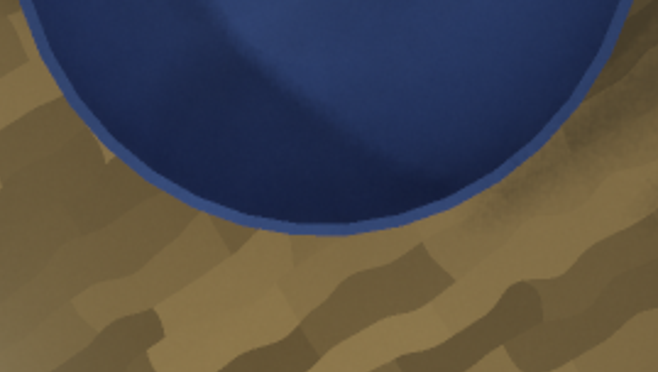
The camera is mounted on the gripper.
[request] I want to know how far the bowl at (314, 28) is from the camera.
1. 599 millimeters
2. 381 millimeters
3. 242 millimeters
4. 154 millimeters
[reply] 3.
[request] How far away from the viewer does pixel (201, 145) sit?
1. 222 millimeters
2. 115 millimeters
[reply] 1.
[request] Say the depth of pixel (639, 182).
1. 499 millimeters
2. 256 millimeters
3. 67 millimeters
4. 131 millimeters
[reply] 2.
